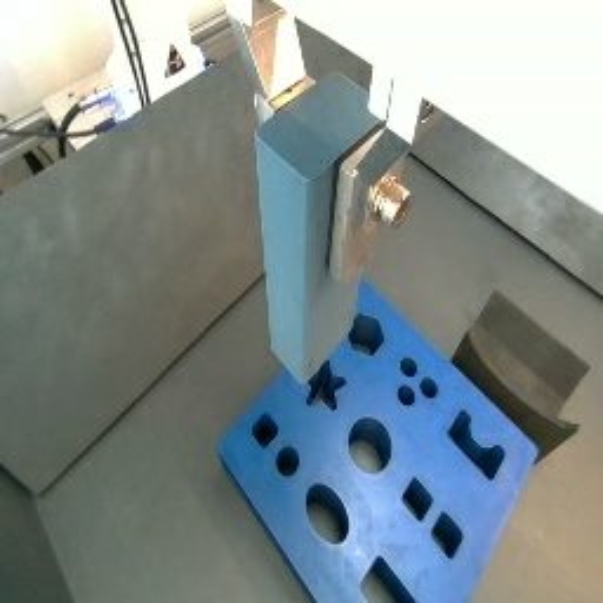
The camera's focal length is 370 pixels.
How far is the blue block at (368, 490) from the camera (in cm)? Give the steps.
True size: about 23.1 cm
Edges: (293, 569), (471, 384)
Size in pixels = sqrt((471 - 293)^2 + (569 - 384)^2) = 257 px
Distance from the camera = focal length * true size / size in pixels = 370 * 23.1 / 257 = 33.3 cm
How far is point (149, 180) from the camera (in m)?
0.411
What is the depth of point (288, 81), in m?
0.139
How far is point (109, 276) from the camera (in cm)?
39.6
